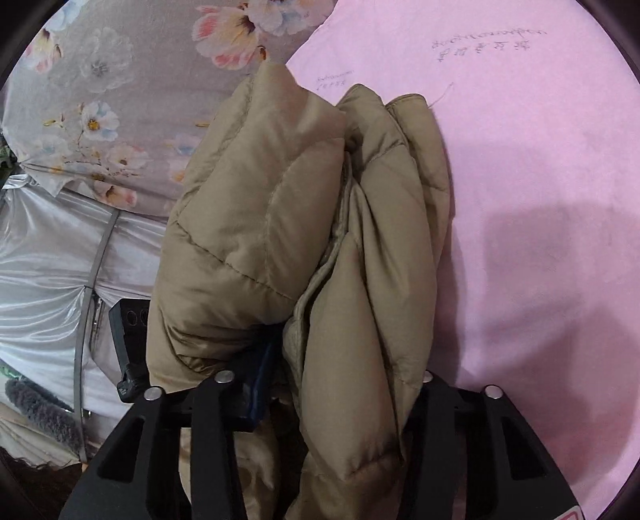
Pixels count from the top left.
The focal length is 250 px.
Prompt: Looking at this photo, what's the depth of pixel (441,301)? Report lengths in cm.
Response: 10.4cm

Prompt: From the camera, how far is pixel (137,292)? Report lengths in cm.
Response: 70.6cm

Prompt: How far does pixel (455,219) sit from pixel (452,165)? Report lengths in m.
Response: 0.031m

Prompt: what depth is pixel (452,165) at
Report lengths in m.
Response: 0.109m

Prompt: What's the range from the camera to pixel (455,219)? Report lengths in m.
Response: 0.105m

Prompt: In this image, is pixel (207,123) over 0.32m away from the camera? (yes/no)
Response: yes

